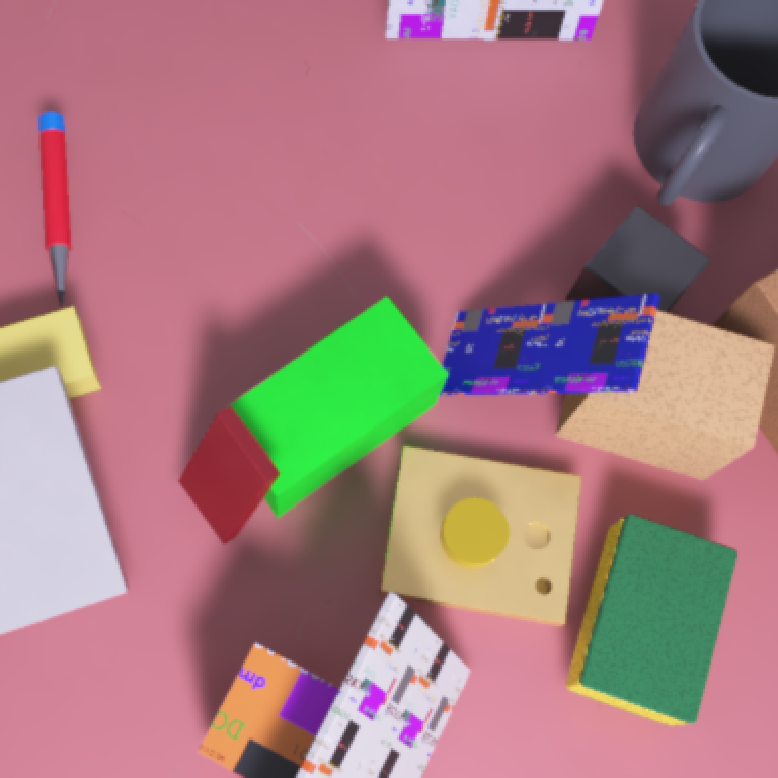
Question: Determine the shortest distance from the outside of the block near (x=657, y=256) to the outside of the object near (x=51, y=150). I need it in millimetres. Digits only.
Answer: 279

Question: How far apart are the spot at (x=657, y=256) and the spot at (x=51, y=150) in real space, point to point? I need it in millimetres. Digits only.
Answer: 340

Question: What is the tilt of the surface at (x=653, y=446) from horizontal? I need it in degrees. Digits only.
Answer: 90

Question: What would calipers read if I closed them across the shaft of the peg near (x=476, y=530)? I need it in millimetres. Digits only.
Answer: 34

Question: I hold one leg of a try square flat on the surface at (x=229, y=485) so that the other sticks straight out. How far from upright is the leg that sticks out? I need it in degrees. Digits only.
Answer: 68

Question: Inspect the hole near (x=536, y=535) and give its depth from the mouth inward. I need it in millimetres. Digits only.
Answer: 5

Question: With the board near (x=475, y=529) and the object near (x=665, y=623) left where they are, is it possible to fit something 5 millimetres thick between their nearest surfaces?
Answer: Yes

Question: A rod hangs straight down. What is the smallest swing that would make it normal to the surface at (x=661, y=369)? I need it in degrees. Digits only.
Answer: 0

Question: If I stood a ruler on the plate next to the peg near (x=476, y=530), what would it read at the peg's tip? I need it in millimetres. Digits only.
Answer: 16

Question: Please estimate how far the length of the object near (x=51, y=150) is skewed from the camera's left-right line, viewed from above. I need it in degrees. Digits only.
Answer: 83

